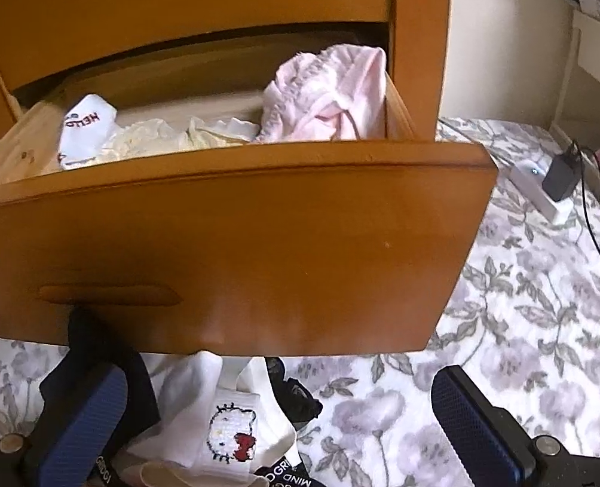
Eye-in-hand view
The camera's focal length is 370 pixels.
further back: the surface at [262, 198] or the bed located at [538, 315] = bed located at [538, 315]
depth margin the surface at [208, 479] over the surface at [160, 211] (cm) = 6.1
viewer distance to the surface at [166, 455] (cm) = 17.4
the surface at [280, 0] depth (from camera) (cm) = 24.3
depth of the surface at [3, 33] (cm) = 22.2
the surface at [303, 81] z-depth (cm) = 25.3
